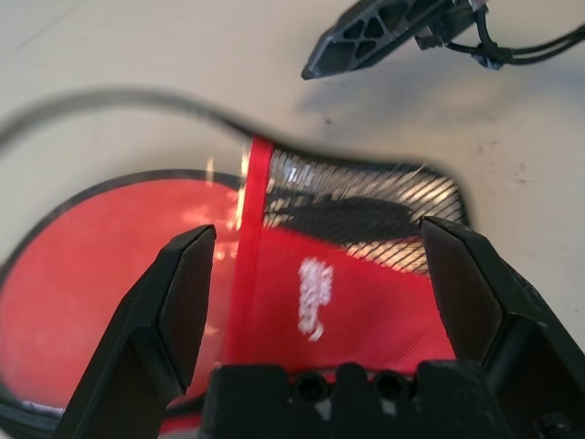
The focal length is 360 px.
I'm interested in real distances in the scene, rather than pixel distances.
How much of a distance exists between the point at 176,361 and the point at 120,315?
0.056 feet

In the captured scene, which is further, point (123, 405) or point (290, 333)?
point (290, 333)

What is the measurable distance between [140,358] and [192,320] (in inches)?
0.86

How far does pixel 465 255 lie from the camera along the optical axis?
9.6cm

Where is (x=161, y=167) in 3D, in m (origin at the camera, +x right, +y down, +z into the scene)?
(-0.105, -0.043, 0.287)

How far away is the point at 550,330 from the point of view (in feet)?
0.237

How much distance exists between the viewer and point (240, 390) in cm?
6.2

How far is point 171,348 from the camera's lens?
8.2cm

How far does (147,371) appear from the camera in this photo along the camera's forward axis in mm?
80

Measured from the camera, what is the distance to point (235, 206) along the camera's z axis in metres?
0.256

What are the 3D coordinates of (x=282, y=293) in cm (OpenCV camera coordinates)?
(-0.6, 4.3, 21.5)

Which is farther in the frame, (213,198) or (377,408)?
(213,198)

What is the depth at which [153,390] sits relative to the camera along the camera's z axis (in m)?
0.082

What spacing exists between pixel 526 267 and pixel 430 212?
69 millimetres

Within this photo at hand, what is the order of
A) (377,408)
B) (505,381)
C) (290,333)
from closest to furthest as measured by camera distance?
(377,408) → (505,381) → (290,333)

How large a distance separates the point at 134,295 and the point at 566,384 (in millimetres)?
90

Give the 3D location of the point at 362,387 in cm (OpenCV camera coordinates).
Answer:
(1.2, 2.8, 6.1)

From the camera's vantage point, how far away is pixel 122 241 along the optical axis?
0.247 meters

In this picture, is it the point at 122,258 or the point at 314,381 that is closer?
the point at 314,381

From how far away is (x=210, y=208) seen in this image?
0.839 feet

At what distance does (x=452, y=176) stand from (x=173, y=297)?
246 mm

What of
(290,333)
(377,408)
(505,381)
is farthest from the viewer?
(290,333)
